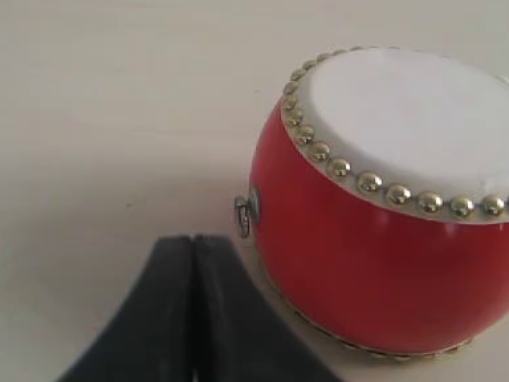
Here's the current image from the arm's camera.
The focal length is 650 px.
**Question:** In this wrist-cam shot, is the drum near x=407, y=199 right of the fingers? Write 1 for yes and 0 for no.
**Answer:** 1

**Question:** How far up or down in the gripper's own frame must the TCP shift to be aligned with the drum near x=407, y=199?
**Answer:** The up/down move of the end effector in its own frame that lines it up with the drum near x=407, y=199 is 41 mm down.

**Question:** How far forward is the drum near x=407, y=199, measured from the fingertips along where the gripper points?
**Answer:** Projected onto the approach axis, the distance from the fingertips to the drum near x=407, y=199 comes to 108 mm.

